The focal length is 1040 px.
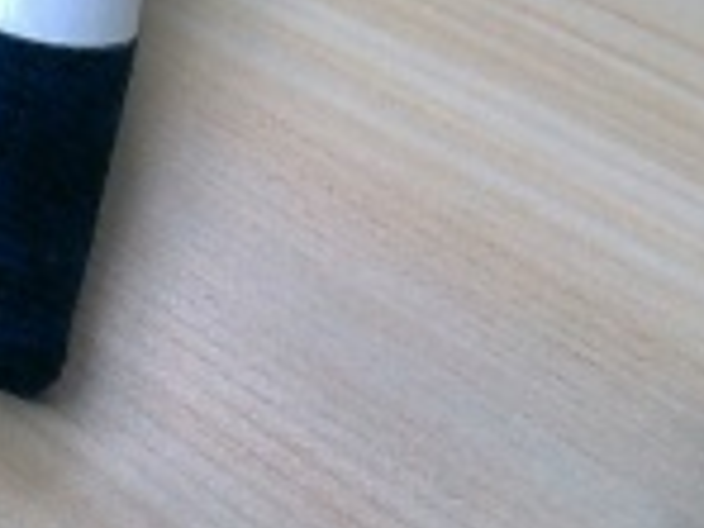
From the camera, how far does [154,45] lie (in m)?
0.14

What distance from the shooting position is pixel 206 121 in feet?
0.45

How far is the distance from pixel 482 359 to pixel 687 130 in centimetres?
4.4

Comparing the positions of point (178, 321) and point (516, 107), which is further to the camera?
point (516, 107)

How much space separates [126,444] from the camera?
0.366ft

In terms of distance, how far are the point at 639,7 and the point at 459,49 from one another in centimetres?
2.7

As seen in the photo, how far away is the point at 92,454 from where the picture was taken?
111 millimetres

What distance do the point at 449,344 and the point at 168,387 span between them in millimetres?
33

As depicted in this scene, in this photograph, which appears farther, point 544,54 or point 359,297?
point 544,54

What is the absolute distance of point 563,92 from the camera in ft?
0.47

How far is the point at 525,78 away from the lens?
0.14 metres

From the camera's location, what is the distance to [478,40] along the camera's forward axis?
148mm

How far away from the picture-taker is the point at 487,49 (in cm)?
14.7

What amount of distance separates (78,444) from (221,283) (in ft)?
0.09

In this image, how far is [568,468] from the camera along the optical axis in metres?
0.12

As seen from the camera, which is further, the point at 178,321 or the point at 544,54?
the point at 544,54

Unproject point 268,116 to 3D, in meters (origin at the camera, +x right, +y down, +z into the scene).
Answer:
(-0.011, -0.019, 0.138)

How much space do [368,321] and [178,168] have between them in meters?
0.03

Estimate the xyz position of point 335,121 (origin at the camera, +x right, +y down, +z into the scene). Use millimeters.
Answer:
(-3, -18, 138)

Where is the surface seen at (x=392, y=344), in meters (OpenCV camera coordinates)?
(0.004, 0.010, 0.122)

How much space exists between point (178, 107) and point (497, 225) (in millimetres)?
44
